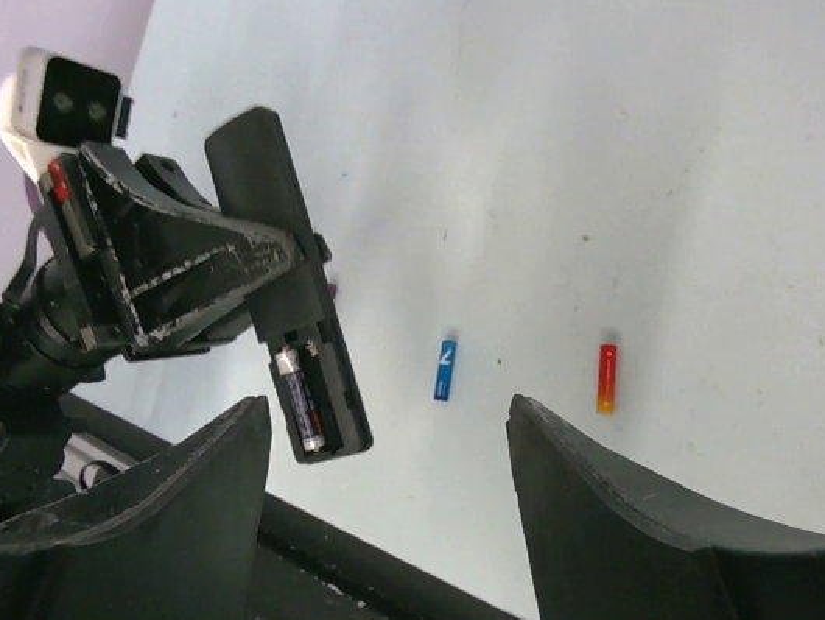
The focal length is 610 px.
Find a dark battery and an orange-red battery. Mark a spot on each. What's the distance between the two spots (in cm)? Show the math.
Dark battery: pixel (287, 359), depth ≈ 25.1 cm
Orange-red battery: pixel (609, 351), depth ≈ 37.4 cm
Gap in the image plane ≈ 17.7 cm
Depth gap = 37.4 - 25.1 = 12.3 cm
Total distance = √(gap in the image plane² + depth gap²) = √(17.7² + 12.3²) = 21.6 cm
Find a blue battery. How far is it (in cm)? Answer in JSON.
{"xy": [445, 360], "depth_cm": 43.2}
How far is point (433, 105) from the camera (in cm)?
48.0
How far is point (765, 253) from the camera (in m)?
0.34
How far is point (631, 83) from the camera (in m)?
0.40
